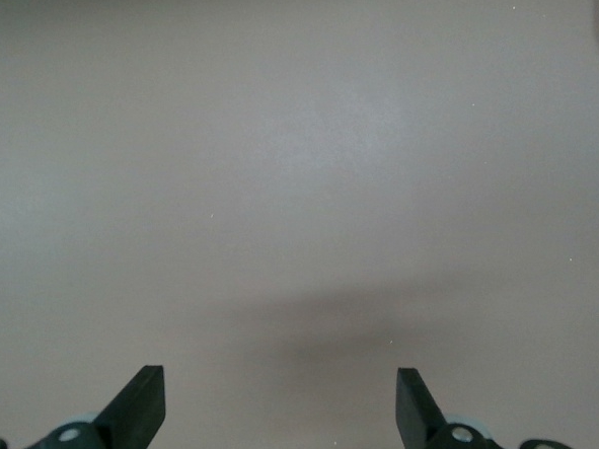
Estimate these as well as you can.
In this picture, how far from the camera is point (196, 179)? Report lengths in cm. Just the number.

53.5

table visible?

yep

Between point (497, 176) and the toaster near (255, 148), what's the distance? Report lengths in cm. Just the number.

not in view

